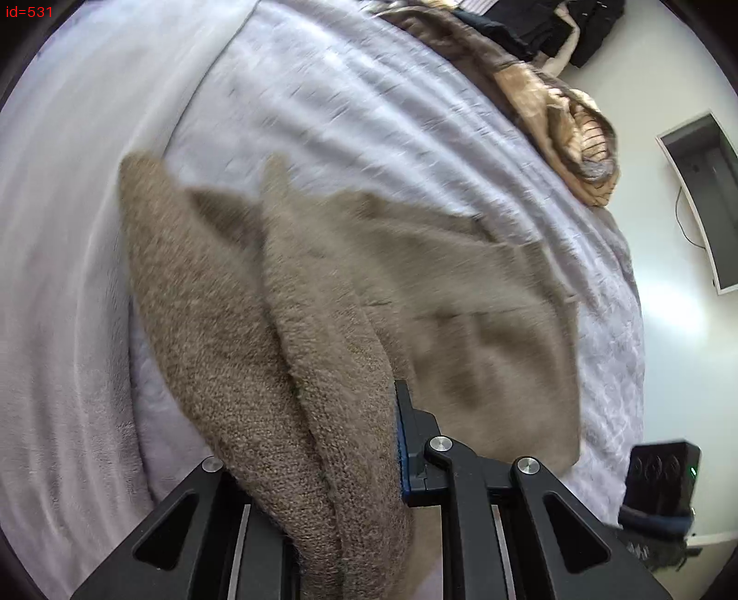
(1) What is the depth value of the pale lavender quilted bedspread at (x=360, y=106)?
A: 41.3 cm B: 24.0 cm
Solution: B
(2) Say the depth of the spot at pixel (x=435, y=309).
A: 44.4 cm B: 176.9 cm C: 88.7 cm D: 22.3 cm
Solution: D
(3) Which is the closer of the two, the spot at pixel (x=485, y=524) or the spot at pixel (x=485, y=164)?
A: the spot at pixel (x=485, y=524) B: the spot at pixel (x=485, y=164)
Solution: A
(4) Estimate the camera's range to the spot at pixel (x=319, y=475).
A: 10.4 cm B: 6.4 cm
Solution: B
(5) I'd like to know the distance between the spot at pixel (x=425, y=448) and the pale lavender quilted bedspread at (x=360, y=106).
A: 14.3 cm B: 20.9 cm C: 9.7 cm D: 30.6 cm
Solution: D
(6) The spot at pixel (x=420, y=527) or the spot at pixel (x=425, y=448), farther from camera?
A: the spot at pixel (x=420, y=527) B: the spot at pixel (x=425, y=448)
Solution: A
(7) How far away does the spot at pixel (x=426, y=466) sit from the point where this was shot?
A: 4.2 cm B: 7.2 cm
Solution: B
